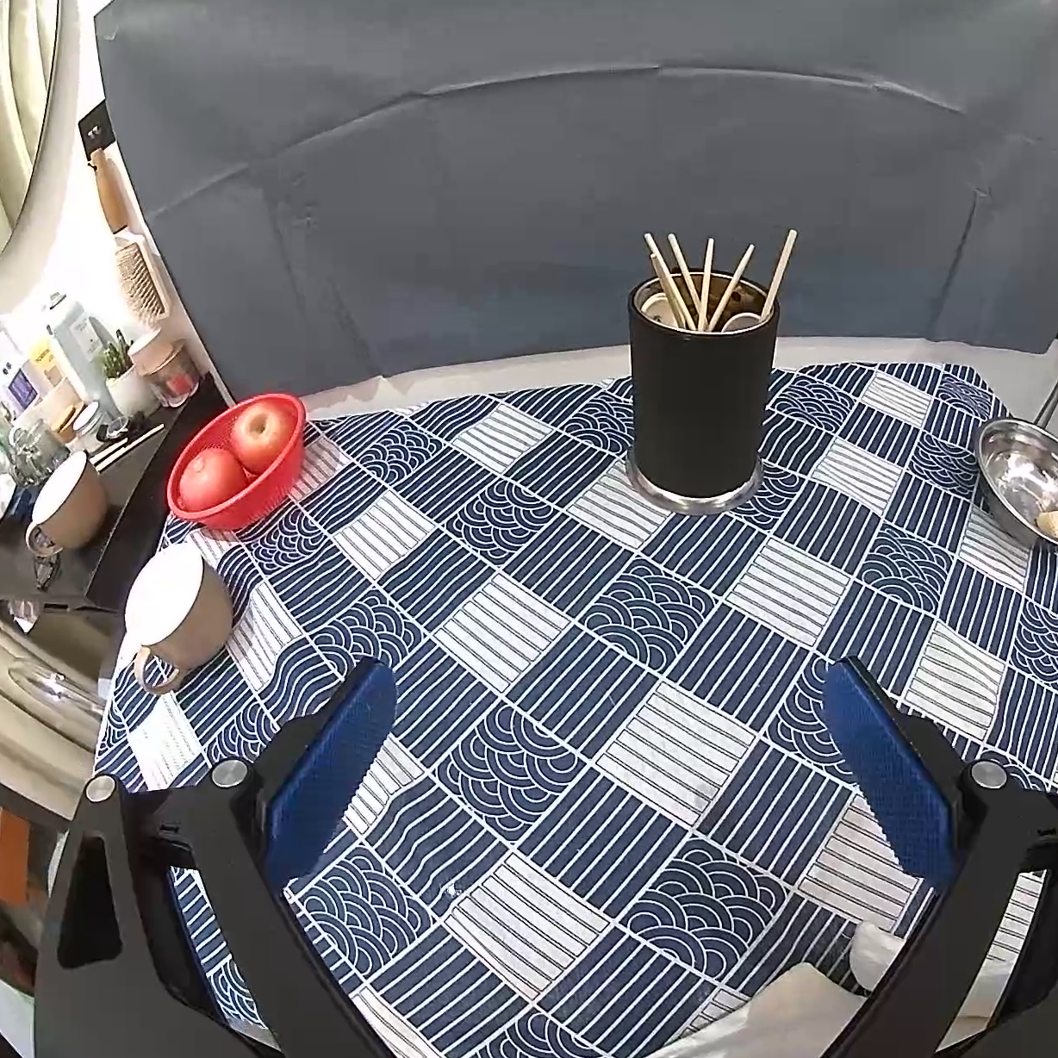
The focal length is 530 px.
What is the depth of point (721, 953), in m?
0.218
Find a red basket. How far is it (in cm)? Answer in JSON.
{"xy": [270, 487], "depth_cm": 43.2}
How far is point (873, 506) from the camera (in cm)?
42.0
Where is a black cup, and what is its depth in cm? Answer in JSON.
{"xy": [696, 386], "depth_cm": 34.3}
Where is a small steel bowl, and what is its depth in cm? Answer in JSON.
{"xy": [1031, 471], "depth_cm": 41.3}
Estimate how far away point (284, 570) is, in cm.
40.5
